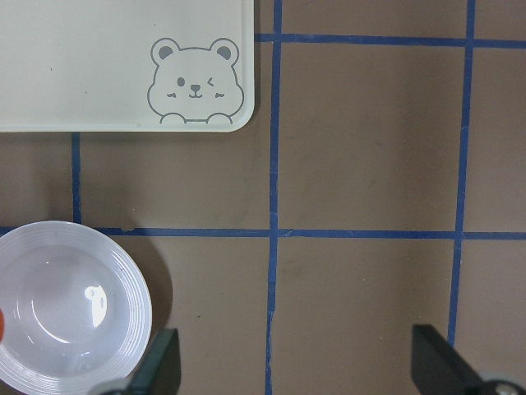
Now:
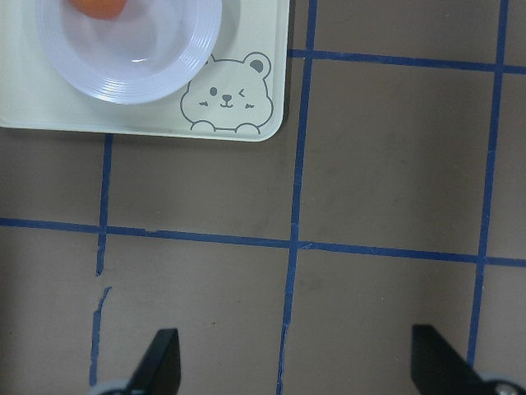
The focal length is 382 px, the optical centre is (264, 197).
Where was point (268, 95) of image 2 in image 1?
[238, 83]
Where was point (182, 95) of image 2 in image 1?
[149, 88]
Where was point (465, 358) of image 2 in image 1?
[447, 331]
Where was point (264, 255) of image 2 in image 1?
[244, 246]
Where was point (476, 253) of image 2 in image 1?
[453, 229]
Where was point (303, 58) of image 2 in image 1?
[272, 43]
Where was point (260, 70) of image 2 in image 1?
[227, 57]
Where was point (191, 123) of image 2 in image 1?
[161, 117]
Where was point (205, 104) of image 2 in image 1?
[174, 95]
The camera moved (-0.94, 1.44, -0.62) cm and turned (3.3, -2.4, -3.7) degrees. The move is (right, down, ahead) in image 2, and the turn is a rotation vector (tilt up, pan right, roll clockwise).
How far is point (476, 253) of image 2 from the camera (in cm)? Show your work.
In image 1: (453, 229)
Lens distortion: small
With the camera's turn undone = (453, 229) rotated by (-3.3, 2.4, 3.7) degrees = (472, 265)
Shift in y = 265 − 253 = 12 px
Pixels from centre = 265 − 197 = 68 px
Depth = (focal length × move down − pixels from centre × move ahead) / shift = (382 × 1.44 − 68 × (-0.62)) / 12 = (550.08 − (-42.16)) / 12 = 592.24 / 12 = 49.4 cm
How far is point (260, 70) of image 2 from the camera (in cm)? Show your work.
In image 1: (227, 57)
Lens distortion: small
With the camera's turn undone = (227, 57) rotated by (-3.3, 2.4, 3.7) degrees = (252, 80)
Shift in y = 80 − 70 = 10 px
Pixels from centre = 80 − 197 = -117 px
Depth = (focal length × move down − pixels from centre × move ahead) / shift = (382 × 1.44 − (-117) × (-0.62)) / 10 = (550.08 − 72.54) / 10 = 477.54 / 10 = 47.8 cm
